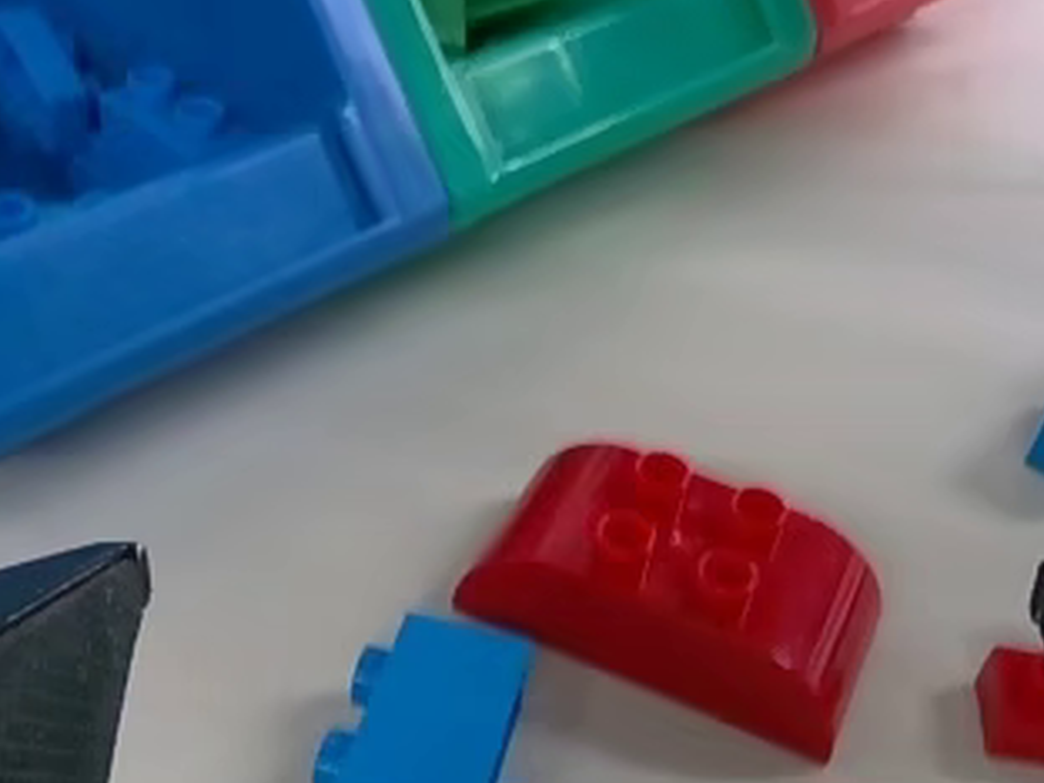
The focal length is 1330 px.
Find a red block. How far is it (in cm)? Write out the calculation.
Position in the image: (684, 583)
Opposite edges: (516, 509), (864, 655)
Size in the image = √((864 - 516)² + (655 - 509)²) = 377 px
True size ≈ 5.9 cm
Depth = focal length · true size / size in the image = 1330 · 5.9 / 377 = 20.8 cm
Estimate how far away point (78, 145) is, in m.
0.28
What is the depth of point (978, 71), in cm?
36.9
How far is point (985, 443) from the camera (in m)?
0.26
